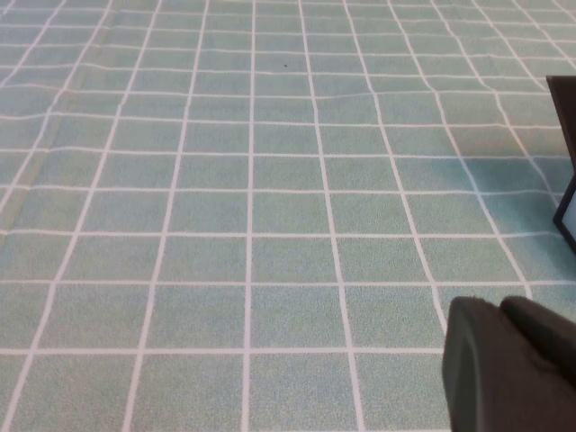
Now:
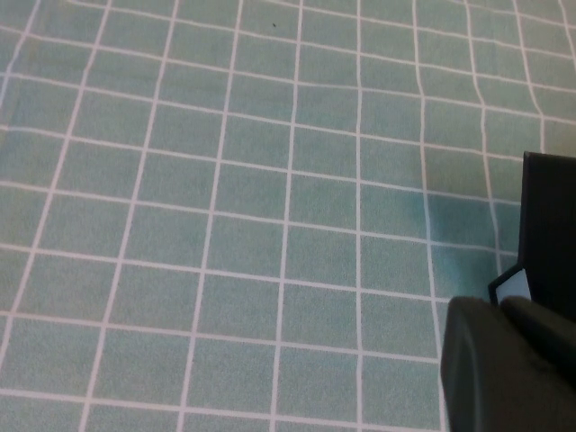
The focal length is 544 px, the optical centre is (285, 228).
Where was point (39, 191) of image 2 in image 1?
[80, 190]
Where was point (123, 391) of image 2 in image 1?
[179, 340]
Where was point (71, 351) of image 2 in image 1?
[119, 310]
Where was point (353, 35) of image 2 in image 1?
[358, 65]
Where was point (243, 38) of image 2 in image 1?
[259, 76]
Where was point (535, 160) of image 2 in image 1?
[558, 82]
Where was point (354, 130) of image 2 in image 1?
[376, 123]
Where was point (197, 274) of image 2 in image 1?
[244, 238]
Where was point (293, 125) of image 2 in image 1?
[317, 125]
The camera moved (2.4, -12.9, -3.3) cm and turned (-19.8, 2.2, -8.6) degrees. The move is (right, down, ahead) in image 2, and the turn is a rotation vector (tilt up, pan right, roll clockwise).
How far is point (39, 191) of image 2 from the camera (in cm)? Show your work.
Same point in image 1: (80, 190)
Lens distortion: small
Without the rotation = (80, 190) rotated by (19.8, -2.2, 8.6) degrees = (57, -51)
Disparity in y = -51 - 191 = -242 px
Pixels from centre = -51 - 228 = -279 px
Depth = (focal length * move down - pixels from centre * move ahead) / disparity = (544 * (-12.9) - (-279) * (-3.3)) / (-242) = (-7017.6 - 920.7) / (-242) = -7938.3 / (-242) = 32.8 cm
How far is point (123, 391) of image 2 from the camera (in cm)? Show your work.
Same point in image 1: (179, 340)
Lens distortion: small
Without the rotation = (179, 340) rotated by (19.8, -2.2, 8.6) degrees = (156, 132)
Disparity in y = 132 - 391 = -259 px
Pixels from centre = 132 - 228 = -96 px
Depth = (focal length * move down - pixels from centre * move ahead) / disparity = (544 * (-12.9) - (-96) * (-3.3)) / (-259) = (-7017.6 - 316.8) / (-259) = -7334.4 / (-259) = 28.3 cm
